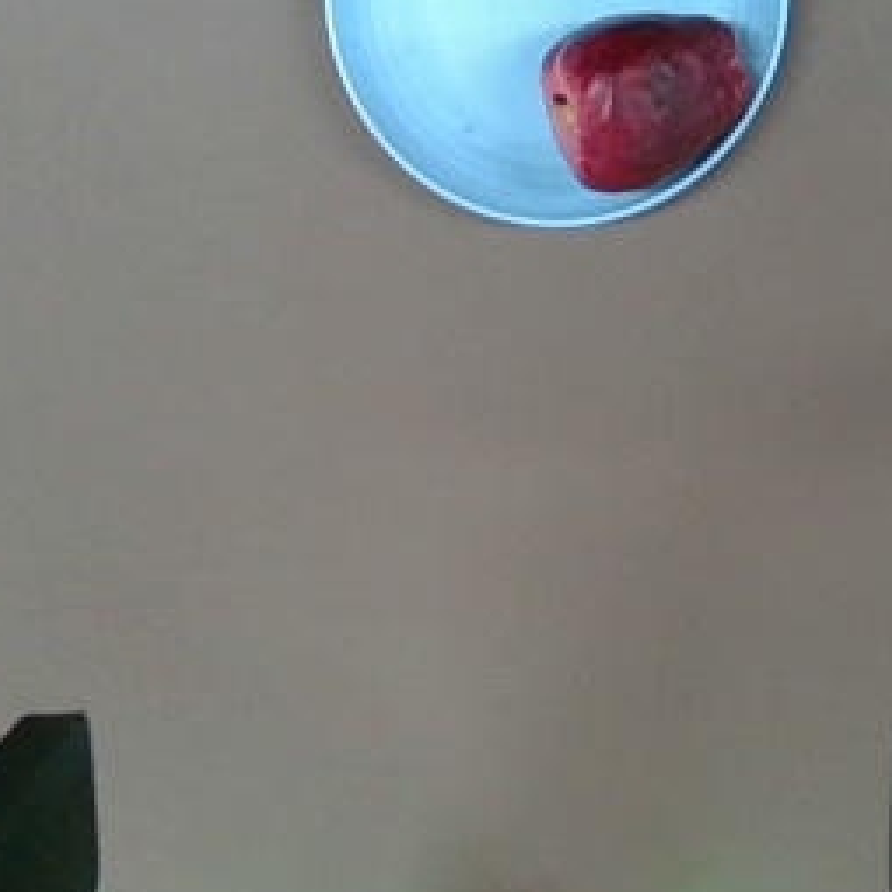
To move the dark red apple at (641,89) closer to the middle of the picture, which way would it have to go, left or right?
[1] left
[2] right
1
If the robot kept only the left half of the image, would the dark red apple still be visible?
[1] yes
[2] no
2
